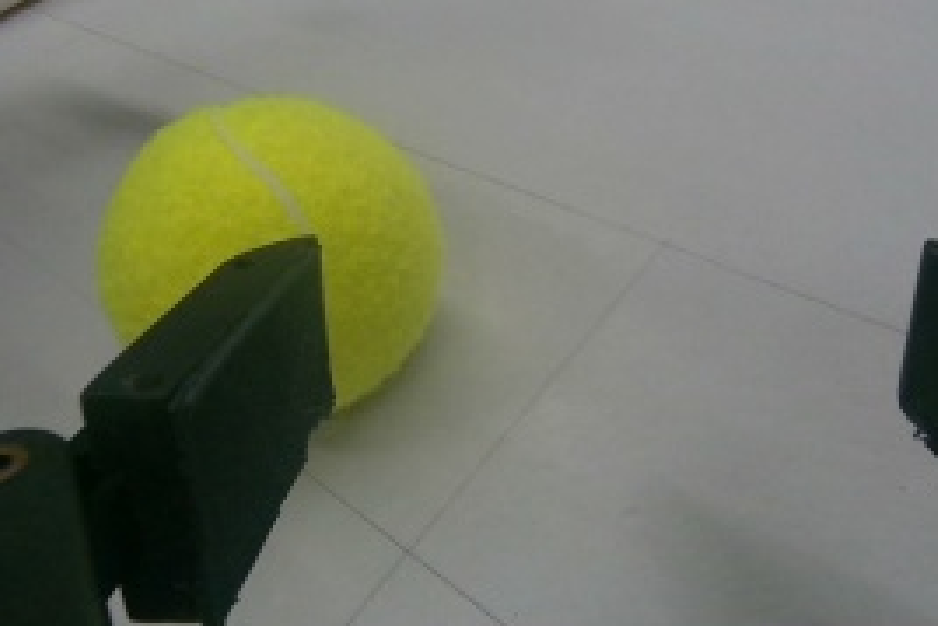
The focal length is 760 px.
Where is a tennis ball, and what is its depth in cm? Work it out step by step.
Position in the image: (264, 169)
Endpoints: (121, 189), (434, 288)
Apparent span = √((434 − 121)² + (288 − 189)²) = 328 px
Physical span ≈ 6.1 cm
Distance from the camera = focal length × physical span / apparent span = 760 × 6.1 / 328 = 14.1 cm
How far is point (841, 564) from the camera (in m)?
0.129
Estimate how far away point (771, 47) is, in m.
0.245
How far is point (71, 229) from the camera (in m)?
0.236
